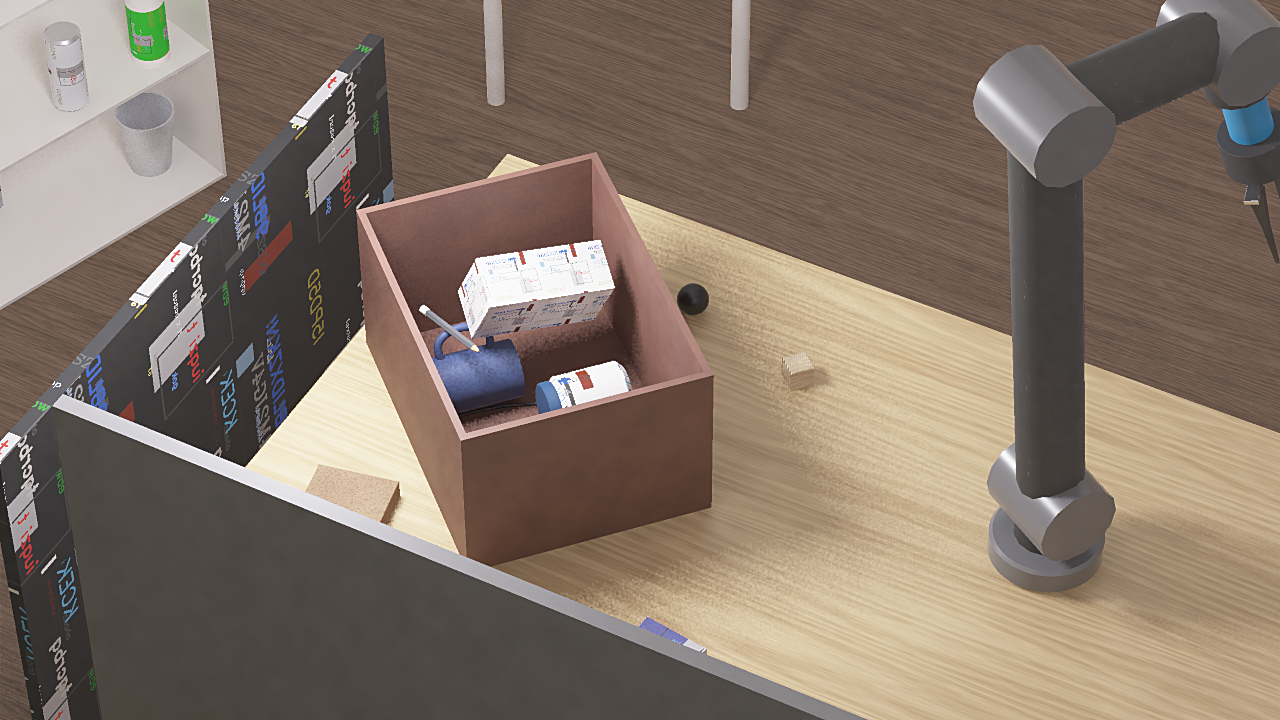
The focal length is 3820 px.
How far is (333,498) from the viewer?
174.75 inches

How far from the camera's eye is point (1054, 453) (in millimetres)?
4231

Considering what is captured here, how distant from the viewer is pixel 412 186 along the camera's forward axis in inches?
229.45

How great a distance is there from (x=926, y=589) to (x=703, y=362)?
369 millimetres

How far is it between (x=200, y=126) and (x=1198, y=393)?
5.119 ft

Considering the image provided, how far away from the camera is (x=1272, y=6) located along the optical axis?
241.16 inches

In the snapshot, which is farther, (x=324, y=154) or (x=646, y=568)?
(x=324, y=154)

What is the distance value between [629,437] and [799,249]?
144.4cm

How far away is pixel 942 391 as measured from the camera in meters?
4.595

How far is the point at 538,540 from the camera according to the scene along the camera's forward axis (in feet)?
14.418

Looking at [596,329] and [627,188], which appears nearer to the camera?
[596,329]

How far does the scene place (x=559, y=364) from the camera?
4624mm

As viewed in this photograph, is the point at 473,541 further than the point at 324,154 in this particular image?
No

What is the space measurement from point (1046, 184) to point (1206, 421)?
77.2 centimetres

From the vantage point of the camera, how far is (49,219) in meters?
5.769

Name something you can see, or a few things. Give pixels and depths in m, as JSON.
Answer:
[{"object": "ball", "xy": [692, 299], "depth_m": 4.660}, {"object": "pencil", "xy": [449, 328], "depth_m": 4.511}]

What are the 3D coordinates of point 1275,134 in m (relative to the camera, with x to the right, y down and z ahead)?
(0.687, -0.244, 4.125)

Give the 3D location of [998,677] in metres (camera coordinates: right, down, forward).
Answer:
(0.402, 0.356, 4.277)
